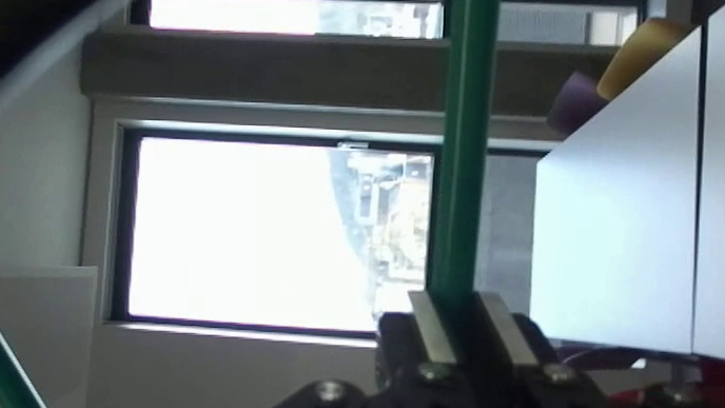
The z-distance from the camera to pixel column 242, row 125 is 140 inches.
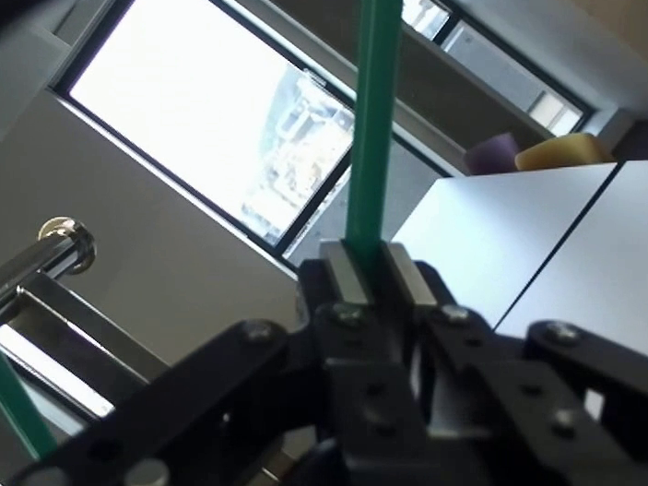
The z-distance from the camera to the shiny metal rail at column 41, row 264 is 13 inches.
